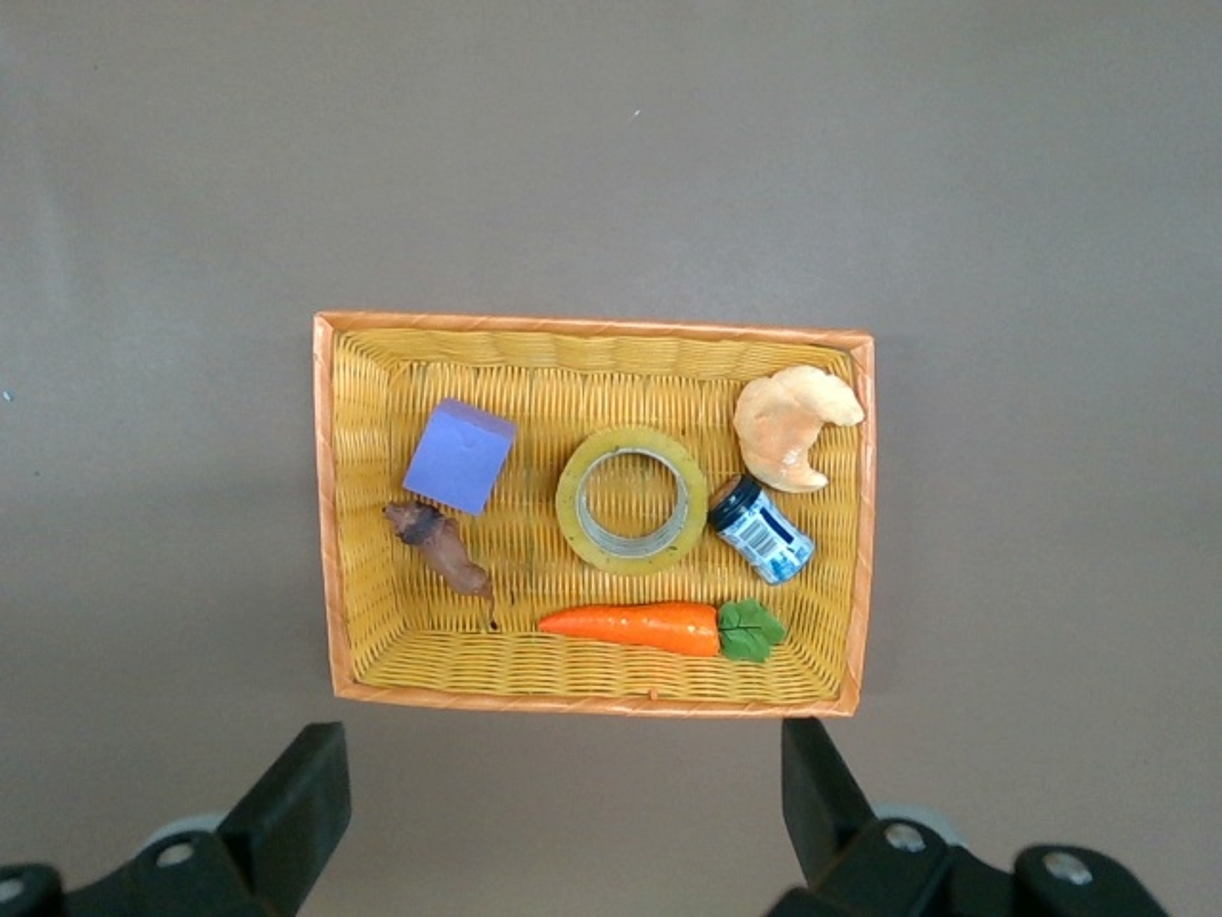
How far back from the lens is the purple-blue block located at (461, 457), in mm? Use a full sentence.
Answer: From where the picture was taken, the purple-blue block located at (461, 457) is about 515 millimeters away.
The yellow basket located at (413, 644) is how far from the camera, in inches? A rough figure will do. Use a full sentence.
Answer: Measured from the camera, the yellow basket located at (413, 644) is 23 inches away.
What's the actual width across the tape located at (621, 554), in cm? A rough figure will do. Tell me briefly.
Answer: The width of the tape located at (621, 554) is 11 centimeters.
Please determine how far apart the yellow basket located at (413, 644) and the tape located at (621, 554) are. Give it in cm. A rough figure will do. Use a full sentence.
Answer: The distance from the yellow basket located at (413, 644) to the tape located at (621, 554) is 18 centimeters.
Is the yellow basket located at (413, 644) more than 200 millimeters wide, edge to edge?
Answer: yes
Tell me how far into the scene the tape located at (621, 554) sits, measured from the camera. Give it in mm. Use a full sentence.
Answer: The camera is separated from the tape located at (621, 554) by 552 millimeters.
